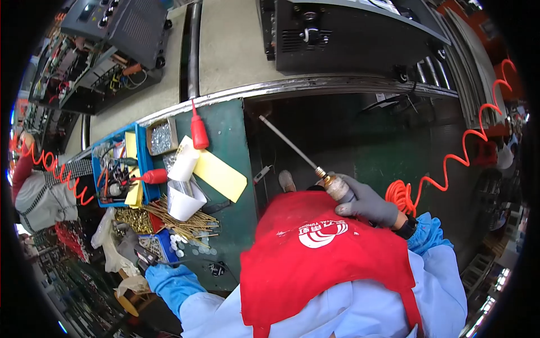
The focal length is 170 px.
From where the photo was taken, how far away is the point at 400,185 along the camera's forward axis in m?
0.365

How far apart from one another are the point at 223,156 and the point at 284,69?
13.53 inches

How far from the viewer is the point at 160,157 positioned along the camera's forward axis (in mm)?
506

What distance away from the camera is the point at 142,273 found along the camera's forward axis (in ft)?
0.979

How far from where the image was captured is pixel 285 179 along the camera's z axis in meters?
1.244

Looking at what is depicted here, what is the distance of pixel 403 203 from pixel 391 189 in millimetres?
55

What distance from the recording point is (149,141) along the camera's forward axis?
1.607ft

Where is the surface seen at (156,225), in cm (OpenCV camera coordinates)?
(-40.2, 21.0, 47.6)

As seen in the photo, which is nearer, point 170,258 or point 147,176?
point 147,176

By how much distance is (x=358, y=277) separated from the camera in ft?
0.492

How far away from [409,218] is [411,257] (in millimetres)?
153

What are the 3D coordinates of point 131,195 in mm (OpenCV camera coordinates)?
(-475, 101, 435)

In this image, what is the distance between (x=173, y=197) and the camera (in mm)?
441

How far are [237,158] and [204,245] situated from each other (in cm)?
32.9

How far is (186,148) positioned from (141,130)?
0.626ft

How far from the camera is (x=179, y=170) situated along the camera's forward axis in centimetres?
47.7

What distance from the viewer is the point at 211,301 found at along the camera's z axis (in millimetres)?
230

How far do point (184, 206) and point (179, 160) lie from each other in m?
0.143

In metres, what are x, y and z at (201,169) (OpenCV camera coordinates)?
(-0.222, 0.013, 0.517)
